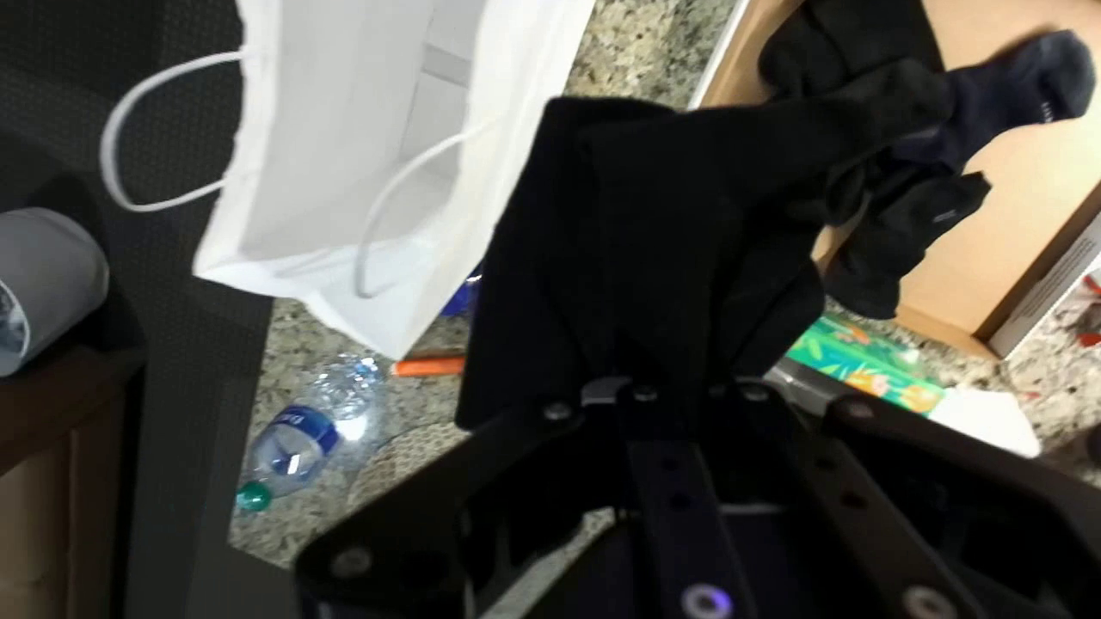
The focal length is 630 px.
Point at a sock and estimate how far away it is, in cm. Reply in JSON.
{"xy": [896, 233], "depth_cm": 62.6}
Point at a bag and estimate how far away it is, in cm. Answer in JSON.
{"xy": [357, 209], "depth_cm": 56.9}
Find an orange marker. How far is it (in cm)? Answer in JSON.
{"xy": [433, 366], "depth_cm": 65.3}
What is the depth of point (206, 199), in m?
1.696
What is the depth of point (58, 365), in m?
1.771
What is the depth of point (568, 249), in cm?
15.6
